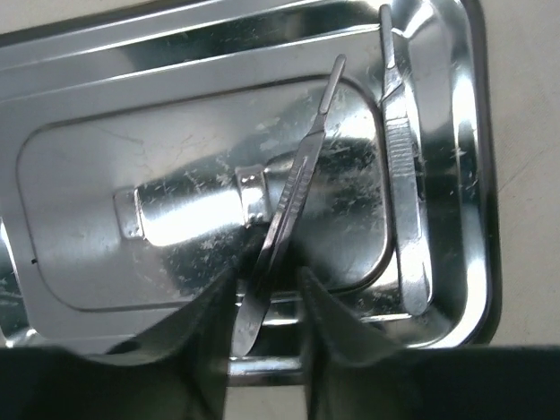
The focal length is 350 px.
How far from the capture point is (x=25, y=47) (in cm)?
15.0

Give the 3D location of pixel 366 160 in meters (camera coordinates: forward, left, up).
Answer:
(0.135, -0.033, 0.019)

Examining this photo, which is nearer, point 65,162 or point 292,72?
point 292,72

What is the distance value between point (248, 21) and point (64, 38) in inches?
3.12

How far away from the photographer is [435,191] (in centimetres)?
13.2

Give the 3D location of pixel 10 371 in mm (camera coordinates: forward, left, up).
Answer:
(32, 25, -15)

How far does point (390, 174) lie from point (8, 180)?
0.169m

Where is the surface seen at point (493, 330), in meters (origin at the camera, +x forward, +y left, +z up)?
(0.135, -0.085, -0.048)

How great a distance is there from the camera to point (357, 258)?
14.1 centimetres

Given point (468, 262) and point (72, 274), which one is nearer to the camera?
point (468, 262)

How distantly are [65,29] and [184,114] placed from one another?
0.062m

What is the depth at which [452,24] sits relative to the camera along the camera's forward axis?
0.396 feet

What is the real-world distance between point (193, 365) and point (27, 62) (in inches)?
6.14

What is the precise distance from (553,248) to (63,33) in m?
0.215

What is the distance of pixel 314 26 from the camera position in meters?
0.131

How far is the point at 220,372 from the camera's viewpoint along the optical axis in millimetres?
96

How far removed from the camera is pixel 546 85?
124mm

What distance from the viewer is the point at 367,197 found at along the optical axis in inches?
5.41

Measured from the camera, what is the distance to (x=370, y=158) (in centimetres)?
13.5

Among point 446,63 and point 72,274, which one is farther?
point 72,274
